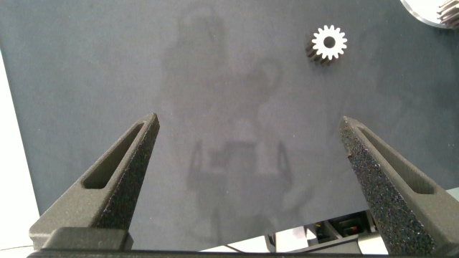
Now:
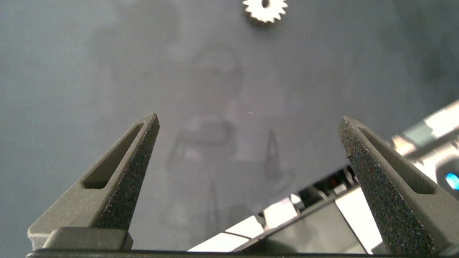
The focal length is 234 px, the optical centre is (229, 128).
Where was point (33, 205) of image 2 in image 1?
hidden
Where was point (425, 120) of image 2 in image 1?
out of view
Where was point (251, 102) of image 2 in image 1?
[296, 127]
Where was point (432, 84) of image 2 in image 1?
out of view
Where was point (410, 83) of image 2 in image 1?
out of view
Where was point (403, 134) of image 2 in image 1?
hidden
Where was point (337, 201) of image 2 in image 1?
[359, 242]
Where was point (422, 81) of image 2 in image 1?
out of view
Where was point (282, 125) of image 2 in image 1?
[320, 155]
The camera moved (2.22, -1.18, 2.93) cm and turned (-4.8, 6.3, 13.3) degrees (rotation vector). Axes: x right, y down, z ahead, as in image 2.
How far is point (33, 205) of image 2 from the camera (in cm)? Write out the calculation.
Match in image 1: hidden, so can't triangulate
Depth by eye ≈ 25.7 cm
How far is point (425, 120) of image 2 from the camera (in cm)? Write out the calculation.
Match in image 1: out of view, so can't triangulate
Depth by eye ≈ 30.7 cm
